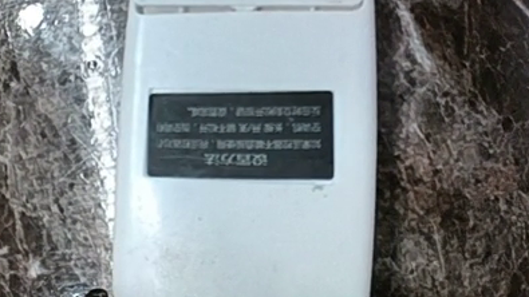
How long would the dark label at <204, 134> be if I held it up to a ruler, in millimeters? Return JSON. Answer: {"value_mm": 37}
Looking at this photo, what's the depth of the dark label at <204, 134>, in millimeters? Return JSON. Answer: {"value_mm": 89}
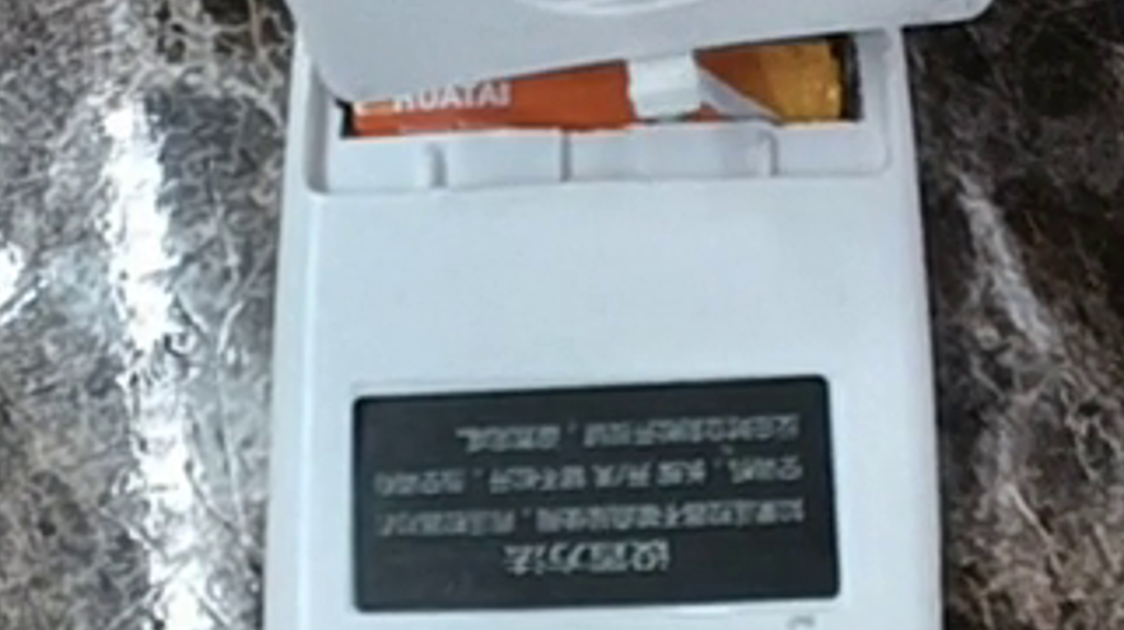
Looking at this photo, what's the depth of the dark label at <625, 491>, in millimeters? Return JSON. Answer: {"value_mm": 90}
